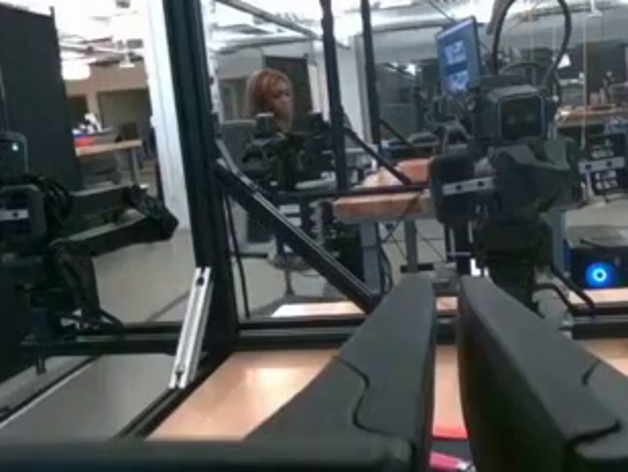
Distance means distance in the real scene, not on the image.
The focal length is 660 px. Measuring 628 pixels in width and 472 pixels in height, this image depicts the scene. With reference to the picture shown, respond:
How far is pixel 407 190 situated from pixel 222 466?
167.3 cm

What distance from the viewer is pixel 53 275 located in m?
0.804

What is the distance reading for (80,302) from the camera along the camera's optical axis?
2.694 feet

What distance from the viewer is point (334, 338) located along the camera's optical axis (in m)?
0.748

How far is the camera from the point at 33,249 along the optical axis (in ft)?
2.546

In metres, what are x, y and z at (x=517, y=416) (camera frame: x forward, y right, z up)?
(0.070, 0.022, -0.019)

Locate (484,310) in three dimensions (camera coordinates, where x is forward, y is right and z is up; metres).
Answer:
(0.088, 0.023, -0.010)

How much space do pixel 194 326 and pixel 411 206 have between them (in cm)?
96.0

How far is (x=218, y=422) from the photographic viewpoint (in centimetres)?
62.6

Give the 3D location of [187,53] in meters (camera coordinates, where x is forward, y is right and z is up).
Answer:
(0.724, -0.136, 0.201)

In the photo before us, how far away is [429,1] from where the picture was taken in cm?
393.5

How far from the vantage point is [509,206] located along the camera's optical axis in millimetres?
568

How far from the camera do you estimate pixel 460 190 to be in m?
0.597

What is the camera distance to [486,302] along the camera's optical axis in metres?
0.090

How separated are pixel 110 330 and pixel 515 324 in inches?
31.42
